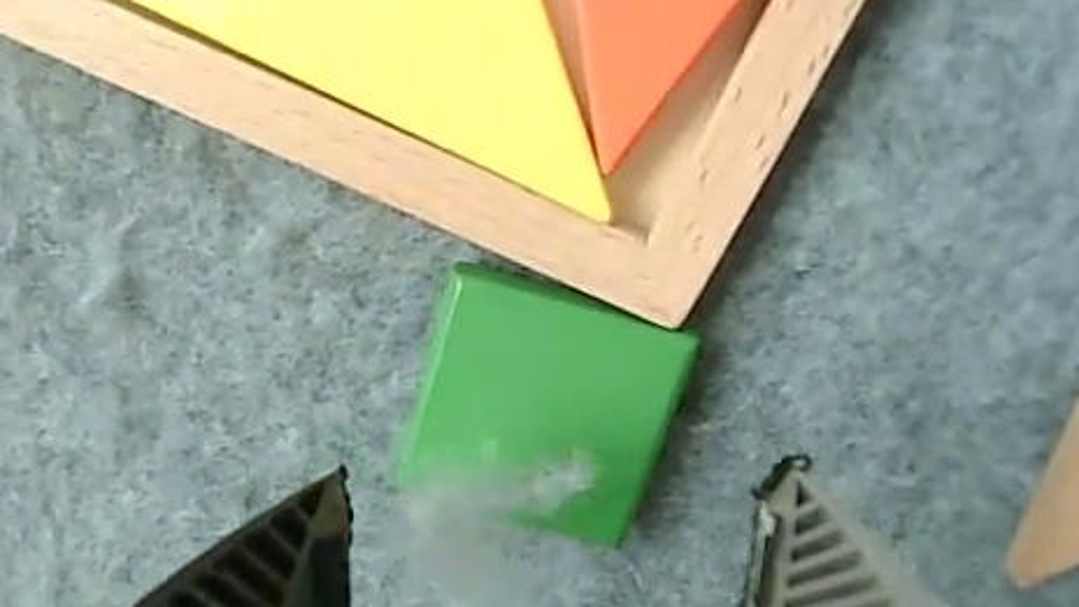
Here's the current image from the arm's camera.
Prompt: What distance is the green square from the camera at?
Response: Approx. 14.6 centimetres

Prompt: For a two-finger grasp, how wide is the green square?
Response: Approx. 3.5 centimetres

